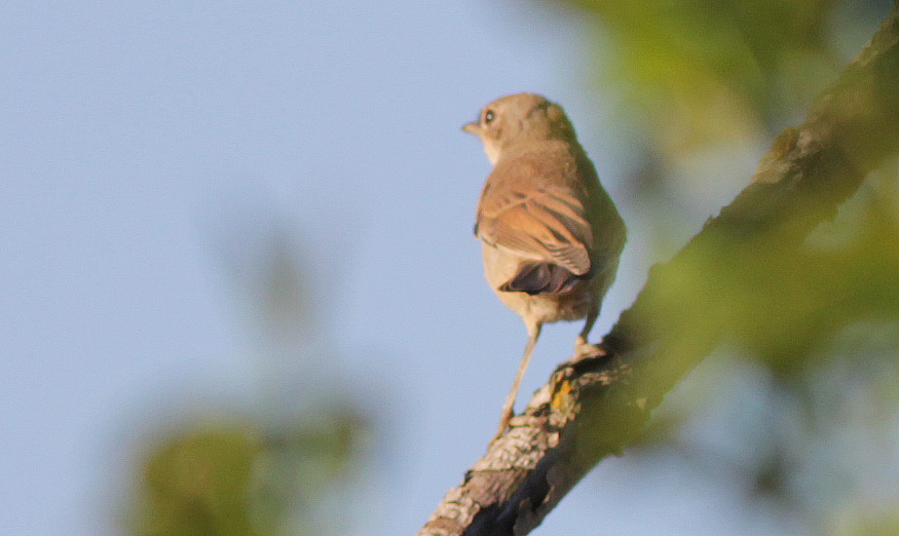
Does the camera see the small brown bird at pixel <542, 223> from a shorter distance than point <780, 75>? no
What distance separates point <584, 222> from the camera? 43.6 cm
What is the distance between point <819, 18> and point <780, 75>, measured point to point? 1.3 cm
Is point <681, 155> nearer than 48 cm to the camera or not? yes
